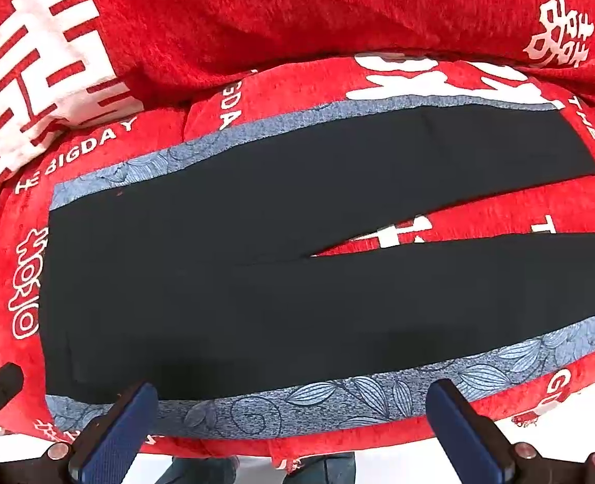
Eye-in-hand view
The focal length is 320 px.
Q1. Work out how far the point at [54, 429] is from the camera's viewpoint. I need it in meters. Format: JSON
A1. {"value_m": 0.31}

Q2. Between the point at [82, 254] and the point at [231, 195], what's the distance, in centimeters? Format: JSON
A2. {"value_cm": 21}

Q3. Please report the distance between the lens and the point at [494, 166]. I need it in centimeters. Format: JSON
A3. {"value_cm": 32}

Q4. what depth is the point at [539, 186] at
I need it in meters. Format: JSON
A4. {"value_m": 0.32}

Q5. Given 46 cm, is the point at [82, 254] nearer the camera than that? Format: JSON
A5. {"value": true}

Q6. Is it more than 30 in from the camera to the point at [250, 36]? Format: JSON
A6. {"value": false}

